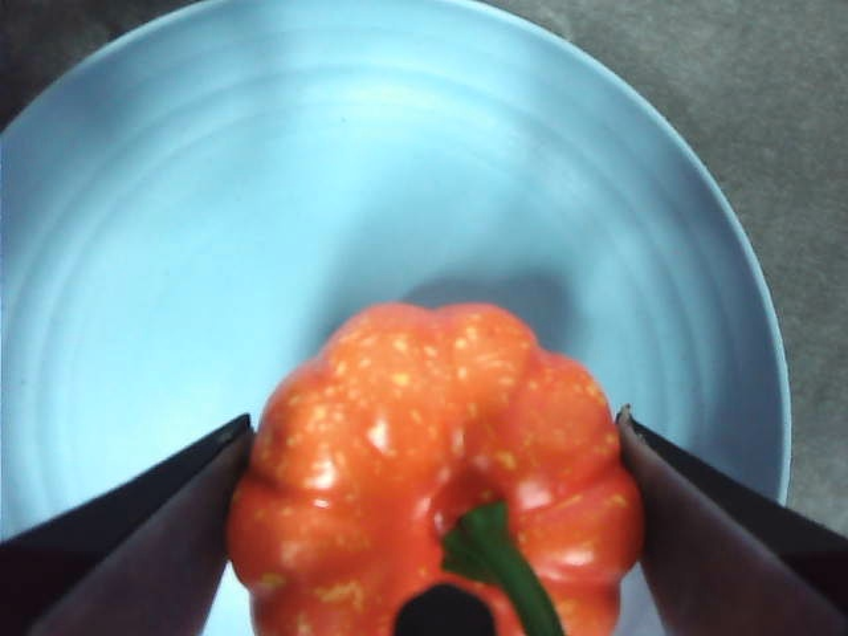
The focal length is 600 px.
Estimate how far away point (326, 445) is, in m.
0.097
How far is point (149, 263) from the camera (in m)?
0.158
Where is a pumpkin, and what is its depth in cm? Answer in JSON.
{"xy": [437, 492], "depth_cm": 9.8}
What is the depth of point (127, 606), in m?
0.084
